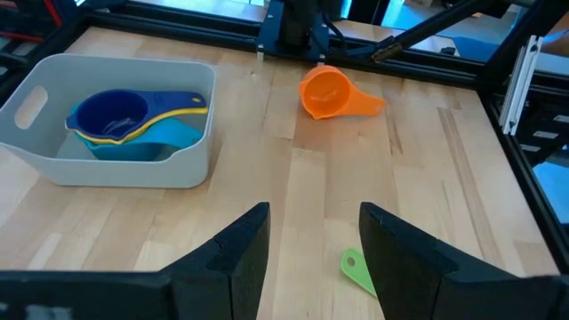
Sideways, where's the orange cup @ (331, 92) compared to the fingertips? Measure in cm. The side offset from the fingertips to the orange cup @ (331, 92) works out to 5.4 cm right.
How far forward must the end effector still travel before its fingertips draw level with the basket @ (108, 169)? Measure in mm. Depth-wise, along the approach, the basket @ (108, 169) lies in front of the fingers by 179 mm.
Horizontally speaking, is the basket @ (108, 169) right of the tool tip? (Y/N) N
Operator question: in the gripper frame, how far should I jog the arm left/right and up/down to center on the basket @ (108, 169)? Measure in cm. In the gripper frame, pointing the fingers straight at the basket @ (108, 169) calls for a shift of 19.7 cm left and 5.2 cm down.
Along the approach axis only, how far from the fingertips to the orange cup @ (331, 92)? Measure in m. The orange cup @ (331, 92) lies ahead of the gripper tips, along the gripper axis, by 0.347 m.
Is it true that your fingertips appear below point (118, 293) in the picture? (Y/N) N.
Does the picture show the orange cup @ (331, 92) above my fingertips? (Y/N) Y.
